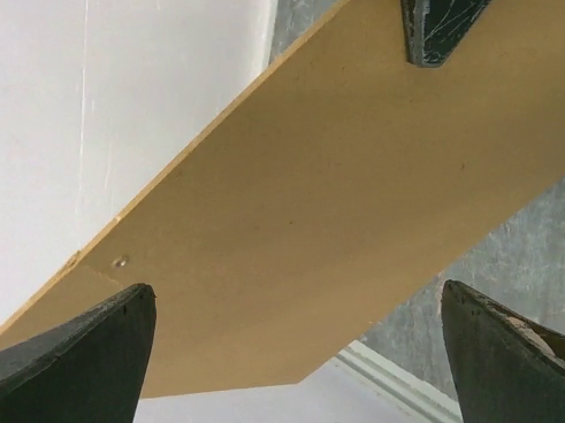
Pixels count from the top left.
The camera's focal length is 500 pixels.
**Question:** So how far away from us is the spot at (405,191) in this picture (cm)? Number only.
**Answer:** 23.2

**Question:** Compare the depth of the spot at (260,279) and the spot at (208,399); which is closer to the camera?
**Answer:** spot at (260,279)

**Question:** What's the depth of the spot at (273,144) in this frame (cm)? Number only.
**Answer:** 15.6

